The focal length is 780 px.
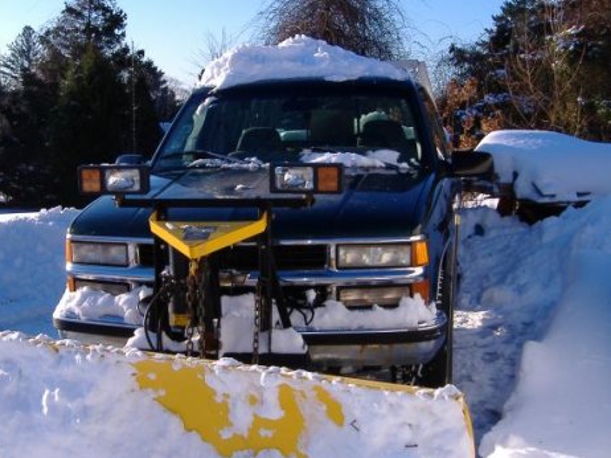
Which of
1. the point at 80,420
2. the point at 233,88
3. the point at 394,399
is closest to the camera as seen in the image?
the point at 394,399

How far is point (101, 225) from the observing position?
4.11 meters

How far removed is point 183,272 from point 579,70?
12.5 metres

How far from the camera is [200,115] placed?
541 cm

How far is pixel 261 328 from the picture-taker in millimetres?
3604

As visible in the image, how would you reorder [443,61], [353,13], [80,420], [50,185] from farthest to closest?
[50,185] → [443,61] → [353,13] → [80,420]

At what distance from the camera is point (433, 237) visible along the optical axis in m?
4.02

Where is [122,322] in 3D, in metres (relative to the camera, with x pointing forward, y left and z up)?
(3.91, 0.93, -0.48)

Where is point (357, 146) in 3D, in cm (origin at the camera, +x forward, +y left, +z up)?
(496, -33, 52)

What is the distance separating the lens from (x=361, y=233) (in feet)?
12.2

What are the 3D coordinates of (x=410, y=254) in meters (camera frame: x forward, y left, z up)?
(3.72, -0.50, -0.12)

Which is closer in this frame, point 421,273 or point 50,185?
point 421,273

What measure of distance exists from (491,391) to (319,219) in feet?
6.25

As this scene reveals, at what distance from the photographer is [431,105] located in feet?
20.5

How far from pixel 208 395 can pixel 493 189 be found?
5.44 meters

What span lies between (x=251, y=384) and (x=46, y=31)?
31894 millimetres

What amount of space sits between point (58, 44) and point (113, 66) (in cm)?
713

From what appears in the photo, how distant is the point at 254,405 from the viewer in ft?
10.3

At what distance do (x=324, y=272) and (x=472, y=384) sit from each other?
1.83 meters

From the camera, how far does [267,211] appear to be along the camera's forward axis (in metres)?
3.58

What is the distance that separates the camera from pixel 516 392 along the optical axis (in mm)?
4253

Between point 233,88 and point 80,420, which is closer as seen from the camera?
point 80,420
